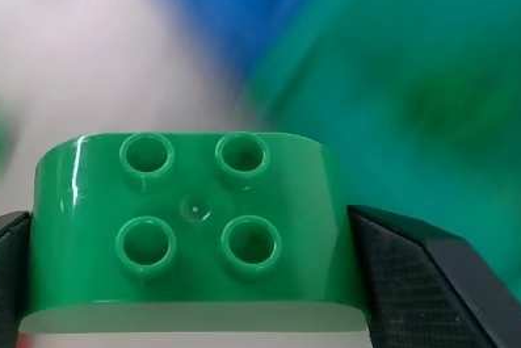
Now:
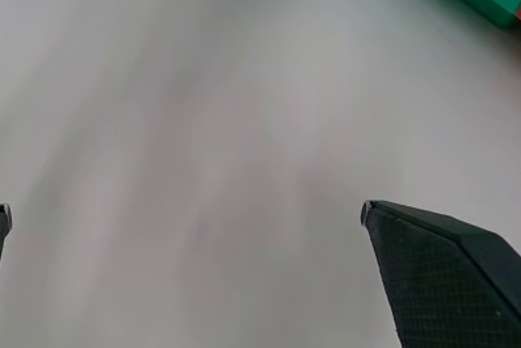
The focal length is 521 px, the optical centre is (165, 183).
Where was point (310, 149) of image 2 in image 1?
out of view
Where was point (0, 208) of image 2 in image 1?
on the gripper
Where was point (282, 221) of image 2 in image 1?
out of view
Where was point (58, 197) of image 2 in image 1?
out of view
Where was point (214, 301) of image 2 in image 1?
out of view
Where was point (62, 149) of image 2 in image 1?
out of view
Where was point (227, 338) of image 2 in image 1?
out of view
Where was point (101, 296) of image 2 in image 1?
out of view
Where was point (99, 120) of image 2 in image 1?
out of view
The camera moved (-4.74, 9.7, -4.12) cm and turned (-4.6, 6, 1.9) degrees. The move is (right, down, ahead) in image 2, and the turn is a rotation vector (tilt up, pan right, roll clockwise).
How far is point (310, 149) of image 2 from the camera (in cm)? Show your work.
In image 1: out of view, so can't triangulate
Estimated depth ≈ 17.4 cm
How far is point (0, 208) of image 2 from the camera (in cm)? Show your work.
In image 1: it moves with the camera, so can't triangulate
Estimated depth ≈ 10.4 cm
